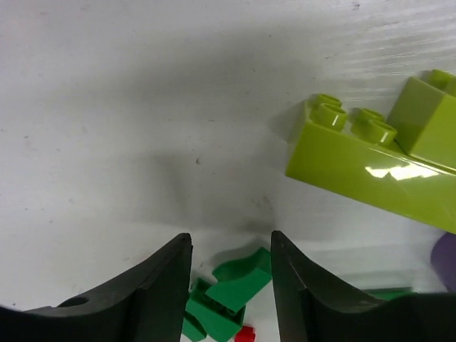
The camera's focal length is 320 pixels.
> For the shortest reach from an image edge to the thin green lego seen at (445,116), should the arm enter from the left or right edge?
right
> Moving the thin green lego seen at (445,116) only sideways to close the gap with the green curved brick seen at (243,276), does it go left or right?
left
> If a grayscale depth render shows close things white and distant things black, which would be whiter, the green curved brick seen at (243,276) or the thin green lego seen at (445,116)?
the thin green lego
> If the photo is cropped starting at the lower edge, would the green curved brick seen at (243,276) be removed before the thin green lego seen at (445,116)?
yes
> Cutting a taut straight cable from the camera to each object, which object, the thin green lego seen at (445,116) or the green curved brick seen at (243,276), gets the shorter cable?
the thin green lego
